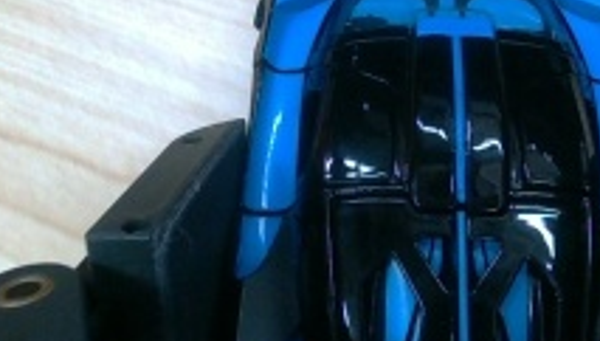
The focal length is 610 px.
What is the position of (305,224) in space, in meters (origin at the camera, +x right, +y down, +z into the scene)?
(0.001, 0.007, 0.083)

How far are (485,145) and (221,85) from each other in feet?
0.29

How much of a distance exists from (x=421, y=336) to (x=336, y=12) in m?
0.05

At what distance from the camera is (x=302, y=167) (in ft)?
0.28

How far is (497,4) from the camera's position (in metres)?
0.09

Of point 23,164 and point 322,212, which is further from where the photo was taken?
point 23,164

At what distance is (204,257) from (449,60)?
1.65 inches

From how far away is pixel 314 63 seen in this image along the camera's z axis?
0.09 meters

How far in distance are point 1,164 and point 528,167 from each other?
0.417ft

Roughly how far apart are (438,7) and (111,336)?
6.1 centimetres

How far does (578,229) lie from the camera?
76 millimetres

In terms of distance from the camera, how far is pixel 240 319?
0.264 feet

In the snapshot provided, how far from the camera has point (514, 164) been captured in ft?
0.26

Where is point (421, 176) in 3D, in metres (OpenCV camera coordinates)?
(0.016, 0.001, 0.079)

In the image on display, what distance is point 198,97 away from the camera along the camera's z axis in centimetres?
15.5

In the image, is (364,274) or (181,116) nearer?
(364,274)

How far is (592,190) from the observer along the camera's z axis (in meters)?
0.08

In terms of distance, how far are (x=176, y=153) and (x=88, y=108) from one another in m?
0.08

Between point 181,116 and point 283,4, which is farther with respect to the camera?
point 181,116

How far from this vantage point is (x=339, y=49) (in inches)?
3.48

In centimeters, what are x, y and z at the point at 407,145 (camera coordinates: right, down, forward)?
(1.4, -0.3, 8.1)
